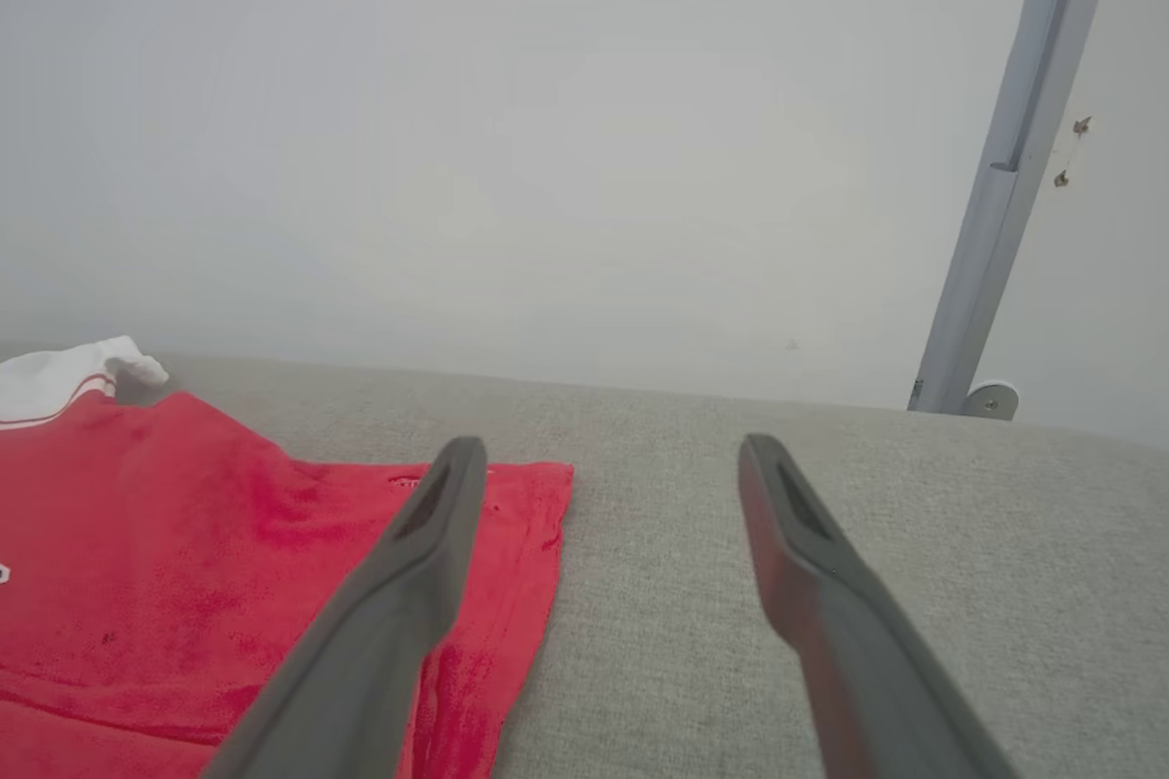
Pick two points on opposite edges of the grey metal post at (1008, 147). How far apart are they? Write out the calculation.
Physical size ≈ 4.7 cm
Endpoints: (986, 141), (1046, 158)
Size in pixels = √((1046 − 986)² + (158 − 141)²) = 62 px
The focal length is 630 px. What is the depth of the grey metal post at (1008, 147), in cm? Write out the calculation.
Depth = focal length × physical size ÷ size in pixels = 630 × 4.7 ÷ 62 = 47.8 cm
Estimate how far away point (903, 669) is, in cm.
6.4
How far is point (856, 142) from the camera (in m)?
0.45
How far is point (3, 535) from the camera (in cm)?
26.1
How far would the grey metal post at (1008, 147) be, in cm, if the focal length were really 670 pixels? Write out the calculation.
Depth = focal length × physical size ÷ size in pixels = 670 × 4.7 ÷ 62 = 50.8 cm
